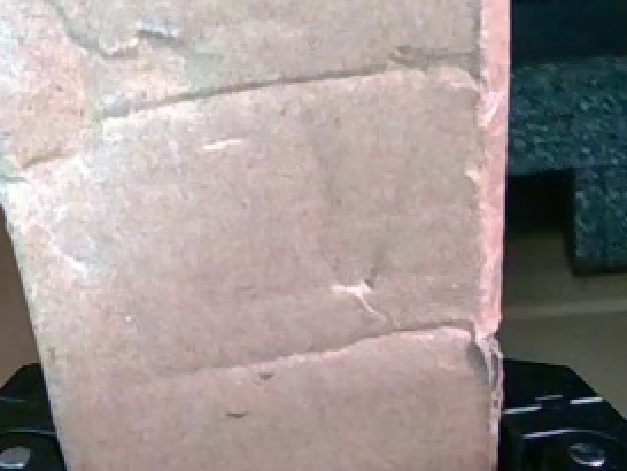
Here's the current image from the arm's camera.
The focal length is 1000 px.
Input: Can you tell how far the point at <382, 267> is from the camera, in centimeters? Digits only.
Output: 12.0
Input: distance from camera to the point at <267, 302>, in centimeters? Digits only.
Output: 11.9
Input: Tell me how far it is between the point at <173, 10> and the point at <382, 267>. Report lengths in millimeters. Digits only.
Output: 38
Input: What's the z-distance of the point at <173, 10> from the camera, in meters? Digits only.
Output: 0.106
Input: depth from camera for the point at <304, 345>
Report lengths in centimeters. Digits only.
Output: 12.2
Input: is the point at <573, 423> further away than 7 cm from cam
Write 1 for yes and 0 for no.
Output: 1
